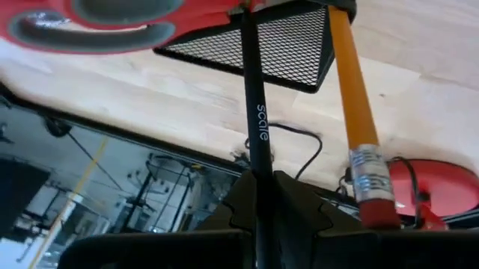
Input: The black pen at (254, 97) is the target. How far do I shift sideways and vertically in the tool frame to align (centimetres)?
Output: Left: 0.4 cm and up: 3.4 cm
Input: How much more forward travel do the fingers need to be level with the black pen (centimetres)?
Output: About 1.5 cm
